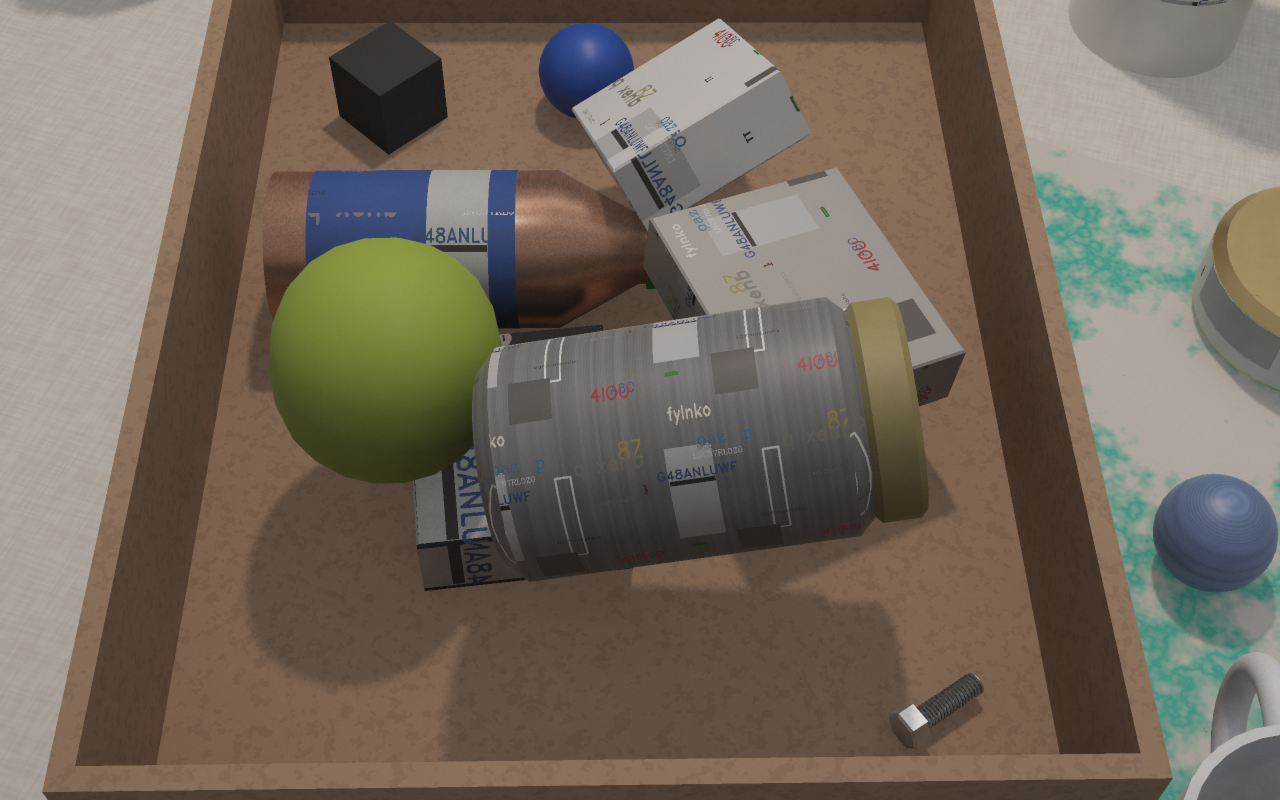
Looking at this photo, what's the depth of the bottle at <474, 217>? (Unit: centimetres) Number only. 56.7
Is the box at <691, 121> or the surface at <394, 311> the nearer one? surface at <394, 311>
What's the depth of the ball at <581, 64> in this frame? (Unit: centimetres) Number only. 64.9
how far away is the ball at <581, 64> from the box at <691, 121>
(Unit: centimetres) Number only. 10.6
What's nearer the camera in this picture, the surface at <556, 386> or the surface at <947, 155>? surface at <556, 386>
The surface at <226, 759> — depth? (Unit: centimetres) Number only. 50.4
What's the range from the camera to the surface at <1261, 204>? (Unit: centimetres) Number only. 61.1
